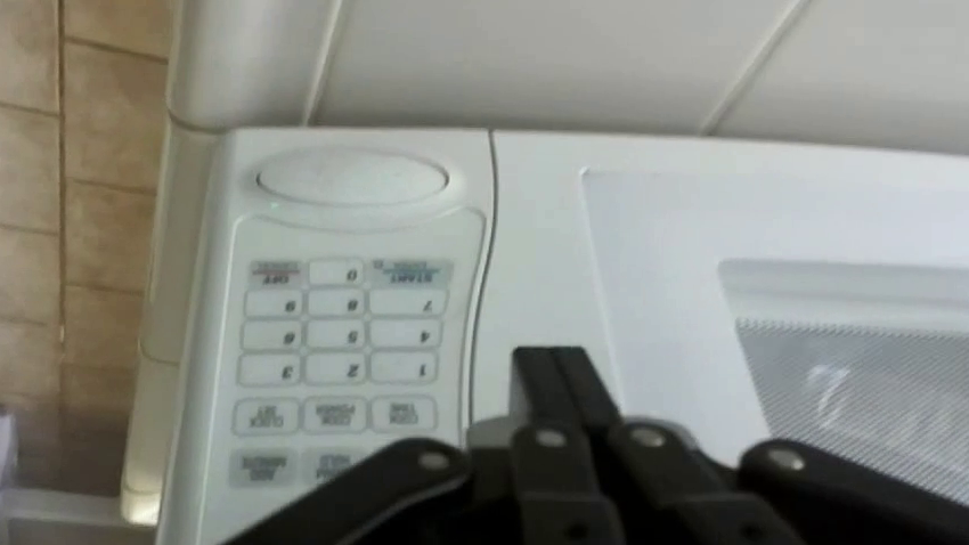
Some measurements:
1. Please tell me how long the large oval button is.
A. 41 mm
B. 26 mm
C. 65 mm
C. 65 mm
